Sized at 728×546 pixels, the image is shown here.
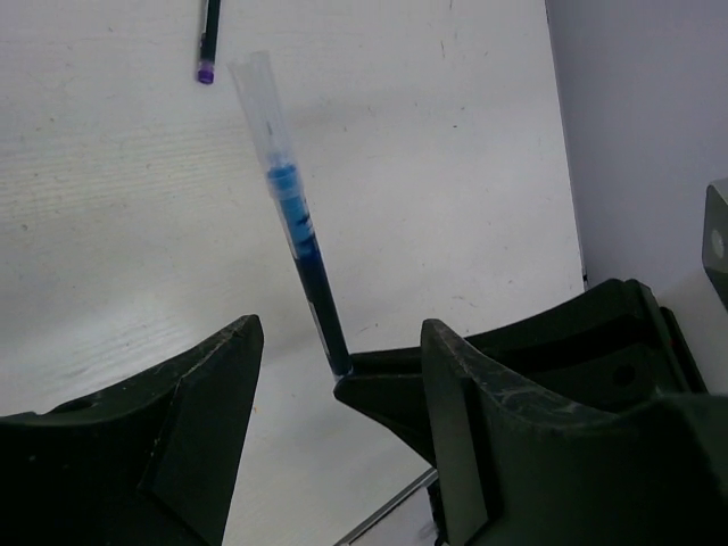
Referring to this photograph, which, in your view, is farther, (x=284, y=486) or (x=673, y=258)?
(x=673, y=258)

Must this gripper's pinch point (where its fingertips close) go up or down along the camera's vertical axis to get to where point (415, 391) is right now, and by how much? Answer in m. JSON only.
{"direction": "down", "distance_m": 0.030}

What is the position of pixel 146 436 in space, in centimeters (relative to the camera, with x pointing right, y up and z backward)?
(-3.3, -2.5, -7.0)

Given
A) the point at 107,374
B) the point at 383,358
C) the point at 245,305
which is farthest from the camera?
the point at 245,305

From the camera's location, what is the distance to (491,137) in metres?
0.451

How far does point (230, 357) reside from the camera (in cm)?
11.3

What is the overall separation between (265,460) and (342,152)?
0.771ft

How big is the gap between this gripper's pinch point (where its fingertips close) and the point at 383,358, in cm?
5.5

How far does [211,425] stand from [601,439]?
82 millimetres

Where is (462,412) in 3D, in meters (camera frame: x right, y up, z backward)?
(0.021, -0.026, -0.086)

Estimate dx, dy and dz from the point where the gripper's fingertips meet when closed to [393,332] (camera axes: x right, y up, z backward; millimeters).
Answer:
(38, -31, -234)

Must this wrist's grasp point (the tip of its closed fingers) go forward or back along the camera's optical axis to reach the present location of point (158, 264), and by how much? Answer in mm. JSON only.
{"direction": "forward", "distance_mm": 121}

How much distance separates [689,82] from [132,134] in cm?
54.6

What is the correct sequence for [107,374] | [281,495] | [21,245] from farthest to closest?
[281,495] → [107,374] → [21,245]

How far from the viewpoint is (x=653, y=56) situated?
1.599 ft

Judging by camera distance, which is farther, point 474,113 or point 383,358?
point 474,113

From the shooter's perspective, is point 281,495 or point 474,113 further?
point 474,113

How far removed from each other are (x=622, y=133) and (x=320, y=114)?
1.341ft

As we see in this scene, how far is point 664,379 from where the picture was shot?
145 mm

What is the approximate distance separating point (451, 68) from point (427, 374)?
14.41 inches

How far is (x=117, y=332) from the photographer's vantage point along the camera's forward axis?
0.258 metres

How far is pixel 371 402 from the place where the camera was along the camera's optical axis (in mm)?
194

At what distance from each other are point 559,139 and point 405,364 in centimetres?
44.7

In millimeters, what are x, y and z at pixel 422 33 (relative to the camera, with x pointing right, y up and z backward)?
(59, 214, -390)

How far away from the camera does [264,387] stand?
0.315 metres

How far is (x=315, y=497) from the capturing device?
34.5 cm

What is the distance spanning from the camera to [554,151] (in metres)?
0.522
